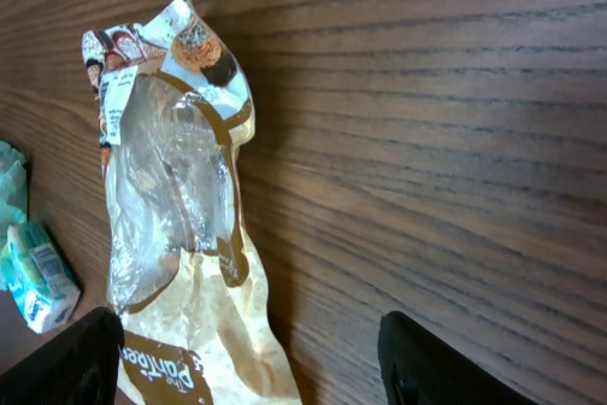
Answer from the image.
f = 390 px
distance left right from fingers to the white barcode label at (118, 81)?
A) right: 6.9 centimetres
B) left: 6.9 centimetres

B) left: 6.9 centimetres

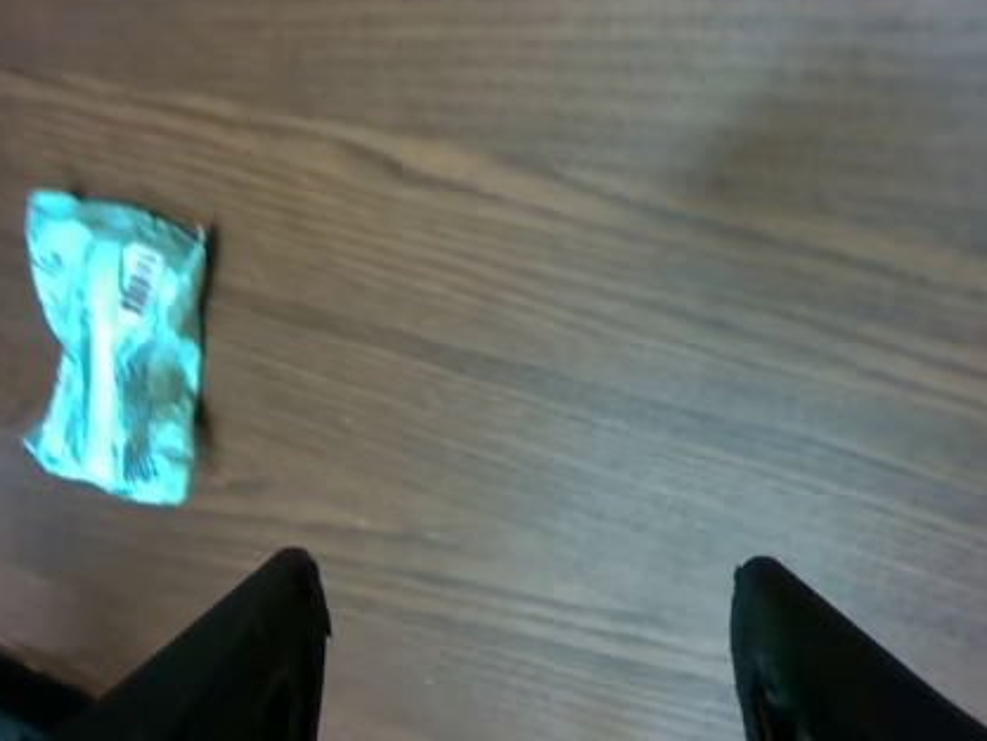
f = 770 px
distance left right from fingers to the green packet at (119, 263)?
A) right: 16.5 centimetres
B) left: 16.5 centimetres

B) left: 16.5 centimetres

